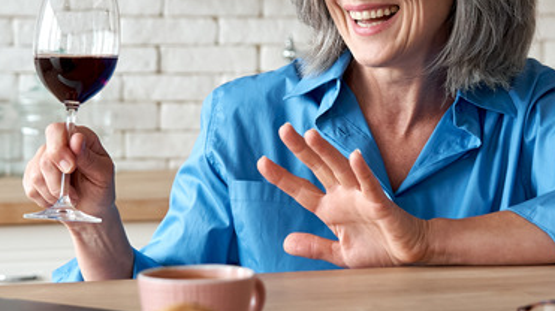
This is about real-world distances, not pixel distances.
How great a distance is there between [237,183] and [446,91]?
38 centimetres

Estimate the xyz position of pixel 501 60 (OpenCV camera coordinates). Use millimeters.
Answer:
(366, -155, 2050)

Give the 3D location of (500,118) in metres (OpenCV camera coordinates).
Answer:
(0.35, -0.06, 1.99)

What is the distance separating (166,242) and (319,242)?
41cm

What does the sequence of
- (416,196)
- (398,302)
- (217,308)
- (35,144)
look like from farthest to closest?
(35,144) → (416,196) → (398,302) → (217,308)

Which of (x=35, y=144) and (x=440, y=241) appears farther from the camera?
(x=35, y=144)

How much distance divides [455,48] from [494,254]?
529 mm

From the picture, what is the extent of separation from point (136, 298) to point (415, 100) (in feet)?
2.49

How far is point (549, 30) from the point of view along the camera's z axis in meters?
3.73

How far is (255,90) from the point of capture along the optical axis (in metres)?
2.03

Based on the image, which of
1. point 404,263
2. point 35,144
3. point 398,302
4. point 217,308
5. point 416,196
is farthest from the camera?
point 35,144

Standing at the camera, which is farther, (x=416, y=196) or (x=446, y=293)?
(x=416, y=196)

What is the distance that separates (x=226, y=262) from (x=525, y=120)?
52 cm

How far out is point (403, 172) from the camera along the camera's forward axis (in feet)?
6.52

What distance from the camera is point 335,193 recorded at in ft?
5.06

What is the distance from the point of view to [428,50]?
6.70 ft

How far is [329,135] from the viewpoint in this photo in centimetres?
198

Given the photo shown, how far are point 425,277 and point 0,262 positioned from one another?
169 centimetres

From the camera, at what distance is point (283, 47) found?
3.67 meters

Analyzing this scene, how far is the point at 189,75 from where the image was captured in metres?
3.64

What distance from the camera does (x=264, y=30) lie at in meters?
3.65

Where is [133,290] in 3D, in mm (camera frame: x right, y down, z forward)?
(-163, 154, 1462)
